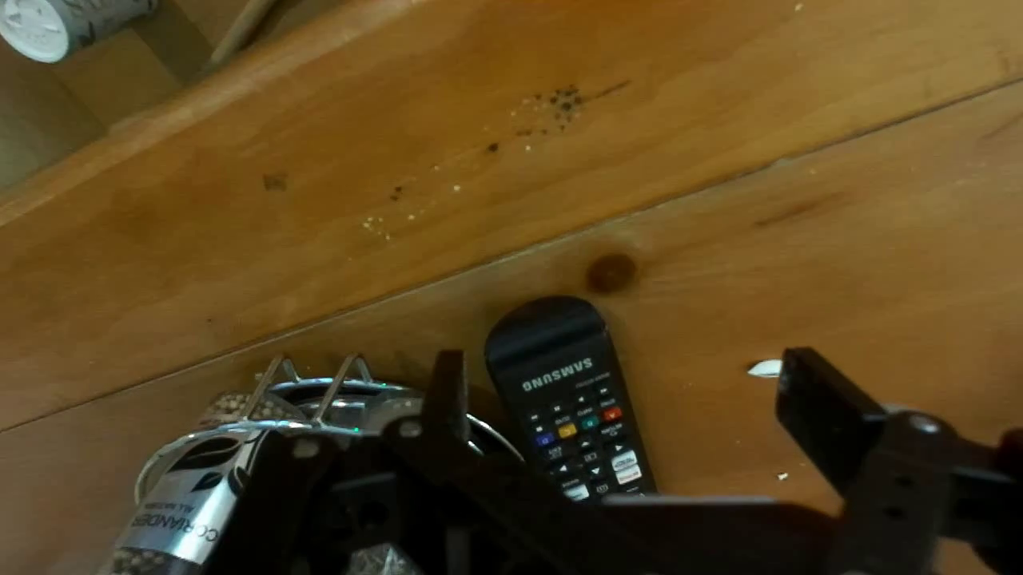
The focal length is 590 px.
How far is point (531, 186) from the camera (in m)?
0.183
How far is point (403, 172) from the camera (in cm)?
18.4
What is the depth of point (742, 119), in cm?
16.5
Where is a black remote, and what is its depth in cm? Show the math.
Position in the image: (570, 392)
Edges: (511, 420), (625, 387)
Size in pixels = √((625 - 511)² + (420 - 387)²) = 119 px
Physical size ≈ 4.4 cm
Depth = focal length · physical size / size in pixels = 590 · 4.4 / 119 = 21.8 cm
